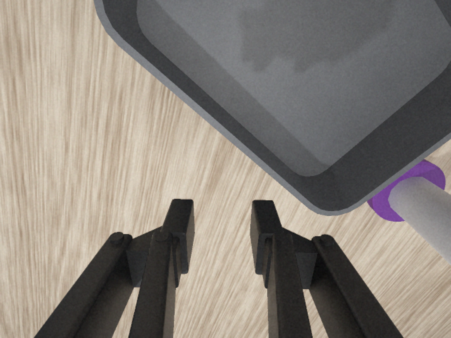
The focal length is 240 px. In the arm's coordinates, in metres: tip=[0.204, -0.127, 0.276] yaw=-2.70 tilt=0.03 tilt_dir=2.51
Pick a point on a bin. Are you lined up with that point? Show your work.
Bin: pixel (304, 83)
Where the gripper would land: (221, 116)
Gap right in the picture: about 0.090 m
Gap up in the picture: about 0.038 m
Picture right, in the arm's axes = (cos(yaw), sin(yaw)) = (cos(-2.70), sin(-2.70)) = (-0.904, -0.427)
Picture up, in the arm's axes = (-sin(yaw), cos(yaw)) = (0.427, -0.904)
Move = gap right * picture right + gap up * picture up = 0.090 * (-0.904, -0.427) + 0.038 * (0.427, -0.904) = (-0.065, -0.073) m
New position = tip + move = (0.204, -0.127) + (-0.065, -0.073) = (0.139, -0.200) m
Length of the move = sqrt((-0.065)^2 + (-0.073)^2) = 0.098 m
Lined up (within 0.02 m)? 0.098 >= 0.02, so no
